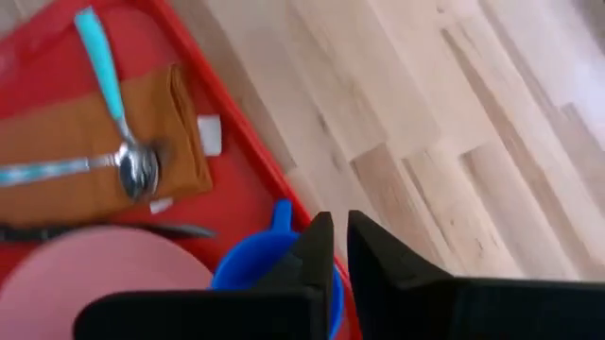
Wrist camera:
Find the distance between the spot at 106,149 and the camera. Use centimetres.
approx. 29.0 centimetres
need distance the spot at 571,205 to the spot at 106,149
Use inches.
approx. 17.1 inches
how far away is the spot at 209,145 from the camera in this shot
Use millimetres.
approx. 291 millimetres
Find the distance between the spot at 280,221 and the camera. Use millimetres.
approx. 240 millimetres
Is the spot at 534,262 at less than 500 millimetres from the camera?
yes
